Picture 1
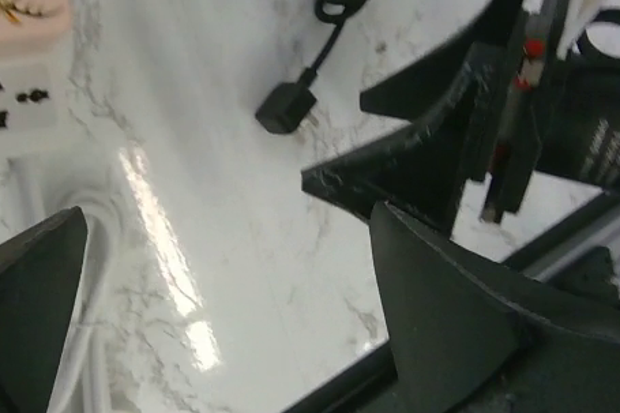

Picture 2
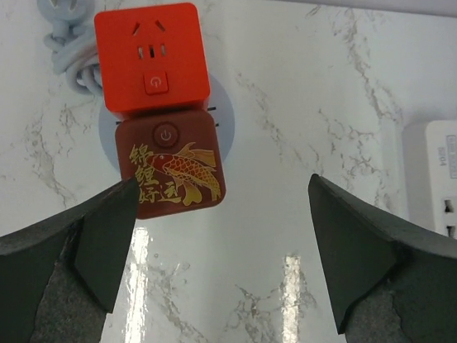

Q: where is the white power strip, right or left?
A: right
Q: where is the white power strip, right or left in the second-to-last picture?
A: left
